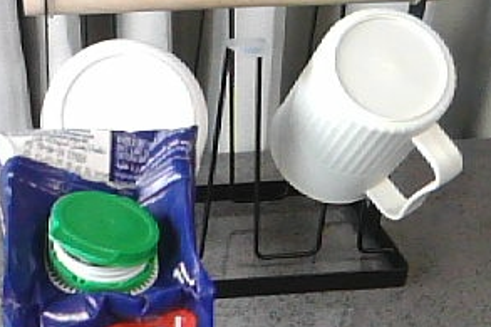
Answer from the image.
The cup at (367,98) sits 0.429 metres from the camera.
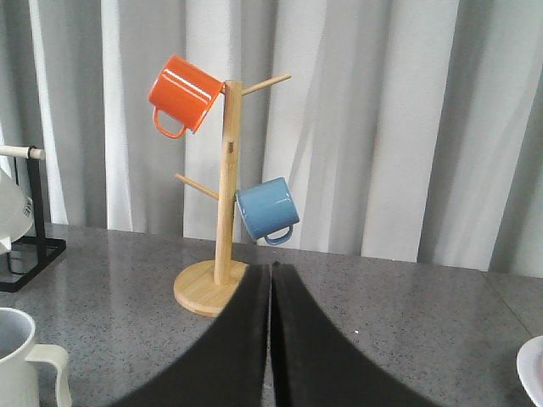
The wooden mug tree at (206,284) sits 0.586 metres from the camera.
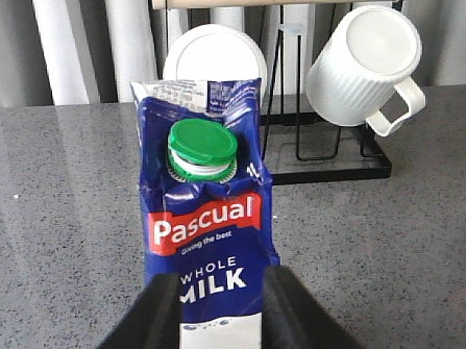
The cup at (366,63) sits 0.427 metres from the camera.
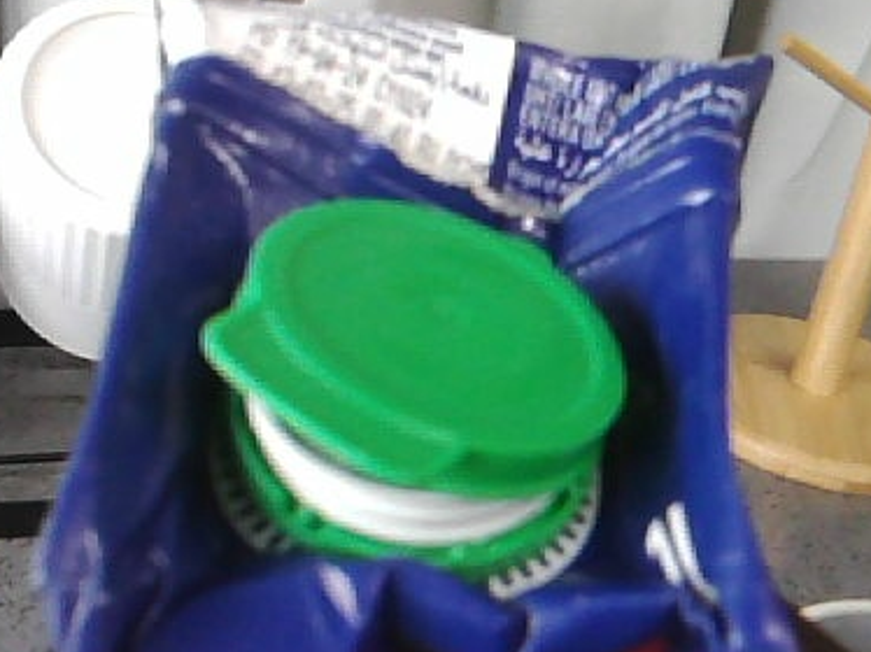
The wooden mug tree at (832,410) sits 0.491 metres from the camera.
